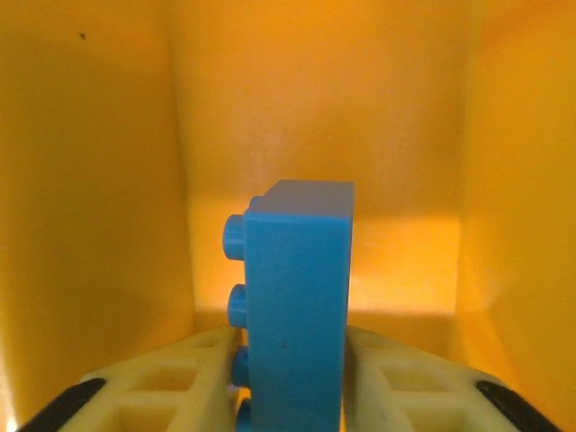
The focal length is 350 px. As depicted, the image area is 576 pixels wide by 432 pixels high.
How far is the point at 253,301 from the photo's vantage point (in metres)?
0.07

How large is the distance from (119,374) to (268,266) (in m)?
0.04

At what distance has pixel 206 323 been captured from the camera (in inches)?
5.42

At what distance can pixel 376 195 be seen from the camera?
0.12 m

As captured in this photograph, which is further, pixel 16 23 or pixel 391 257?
pixel 391 257

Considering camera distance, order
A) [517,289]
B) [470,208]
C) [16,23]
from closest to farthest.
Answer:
[16,23], [517,289], [470,208]

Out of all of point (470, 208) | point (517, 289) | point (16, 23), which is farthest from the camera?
point (470, 208)

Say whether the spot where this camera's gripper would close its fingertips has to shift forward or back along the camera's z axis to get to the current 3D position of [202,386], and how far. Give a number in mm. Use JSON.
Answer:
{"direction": "back", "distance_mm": 32}

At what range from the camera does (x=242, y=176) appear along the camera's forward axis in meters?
0.12

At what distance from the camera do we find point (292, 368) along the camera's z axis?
0.07 meters

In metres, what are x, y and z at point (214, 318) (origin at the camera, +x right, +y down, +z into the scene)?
(-0.028, 0.039, 0.136)

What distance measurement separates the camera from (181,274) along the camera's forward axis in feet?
0.41

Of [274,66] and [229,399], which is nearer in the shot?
[229,399]

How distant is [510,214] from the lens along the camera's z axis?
3.80 inches

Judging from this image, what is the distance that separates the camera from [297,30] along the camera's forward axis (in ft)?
0.37

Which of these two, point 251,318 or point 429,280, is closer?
point 251,318

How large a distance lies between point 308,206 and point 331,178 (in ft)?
0.19

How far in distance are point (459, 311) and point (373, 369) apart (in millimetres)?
72

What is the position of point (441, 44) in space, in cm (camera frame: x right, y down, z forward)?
(4.8, -5.3, 10.9)

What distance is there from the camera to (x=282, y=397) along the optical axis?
0.236ft

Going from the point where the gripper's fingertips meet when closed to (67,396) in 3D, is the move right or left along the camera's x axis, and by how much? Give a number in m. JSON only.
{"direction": "left", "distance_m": 0.038}

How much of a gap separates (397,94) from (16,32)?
9.8 centimetres

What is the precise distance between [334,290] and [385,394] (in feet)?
0.06

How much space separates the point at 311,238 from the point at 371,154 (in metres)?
0.07

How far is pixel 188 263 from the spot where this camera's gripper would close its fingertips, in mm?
56

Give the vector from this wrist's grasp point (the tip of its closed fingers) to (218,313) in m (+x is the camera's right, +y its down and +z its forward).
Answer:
(-0.028, 0.004, 0.042)

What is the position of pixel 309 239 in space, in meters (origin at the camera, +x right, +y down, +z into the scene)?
(0.004, 0.004, 0.061)
